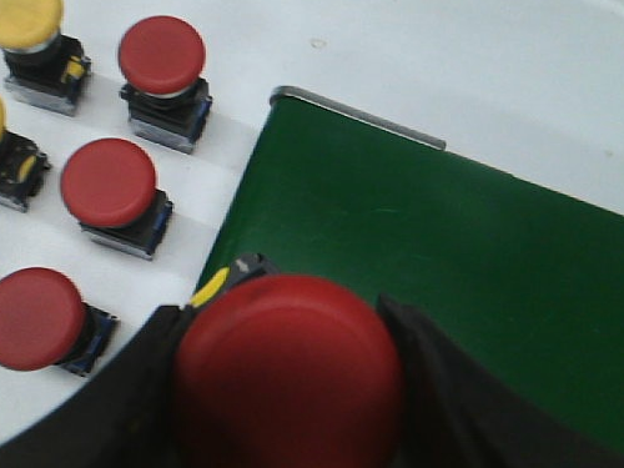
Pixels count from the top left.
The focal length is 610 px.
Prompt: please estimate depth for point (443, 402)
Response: It's about 0.089 m away.

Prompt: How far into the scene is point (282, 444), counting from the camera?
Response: Roughly 0.096 m.

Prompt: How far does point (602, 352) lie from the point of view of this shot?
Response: Approximately 0.258 m.

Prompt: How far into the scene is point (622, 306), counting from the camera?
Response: It's about 0.264 m away.

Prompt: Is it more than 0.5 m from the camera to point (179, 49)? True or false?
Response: False.

